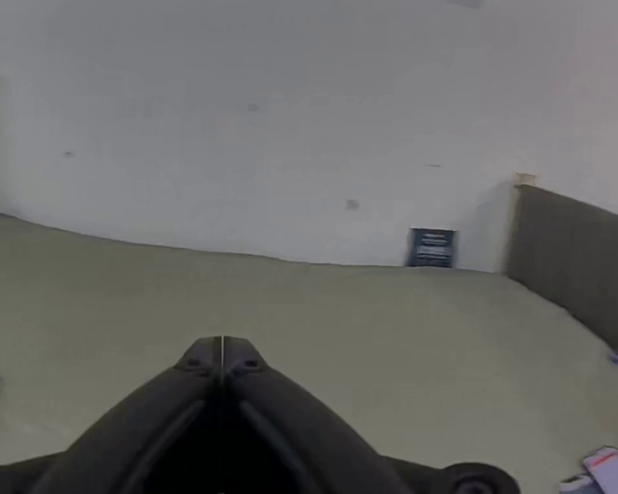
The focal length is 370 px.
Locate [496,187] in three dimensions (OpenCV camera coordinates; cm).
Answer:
(66.3, -17.9, 120.1)

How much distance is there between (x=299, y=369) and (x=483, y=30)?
1.171 metres

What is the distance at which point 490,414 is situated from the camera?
574 mm

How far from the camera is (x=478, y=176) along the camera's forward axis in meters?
1.185

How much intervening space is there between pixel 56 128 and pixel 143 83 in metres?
0.374

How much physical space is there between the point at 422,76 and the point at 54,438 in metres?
1.263

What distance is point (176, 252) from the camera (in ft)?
3.591

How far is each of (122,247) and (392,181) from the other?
0.882m

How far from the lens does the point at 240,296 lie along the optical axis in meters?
0.900

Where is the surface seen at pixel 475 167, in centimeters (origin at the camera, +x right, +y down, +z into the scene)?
(57.3, -24.4, 117.4)

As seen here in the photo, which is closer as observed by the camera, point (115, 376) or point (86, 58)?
point (115, 376)

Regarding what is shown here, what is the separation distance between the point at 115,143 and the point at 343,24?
83.5cm

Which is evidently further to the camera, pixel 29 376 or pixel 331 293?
pixel 331 293

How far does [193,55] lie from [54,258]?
29.51 inches

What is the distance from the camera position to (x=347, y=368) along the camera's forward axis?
68.4 centimetres

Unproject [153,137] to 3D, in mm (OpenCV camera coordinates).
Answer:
(-492, -344, 1062)

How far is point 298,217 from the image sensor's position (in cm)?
117.7

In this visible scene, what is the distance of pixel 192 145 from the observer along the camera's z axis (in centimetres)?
108.0

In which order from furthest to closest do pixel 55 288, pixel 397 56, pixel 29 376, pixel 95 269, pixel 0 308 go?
pixel 397 56, pixel 95 269, pixel 55 288, pixel 0 308, pixel 29 376

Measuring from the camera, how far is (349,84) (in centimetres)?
106.0

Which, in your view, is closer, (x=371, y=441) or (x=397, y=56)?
(x=371, y=441)

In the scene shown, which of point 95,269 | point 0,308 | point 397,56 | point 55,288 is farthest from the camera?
point 397,56

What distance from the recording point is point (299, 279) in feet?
3.470
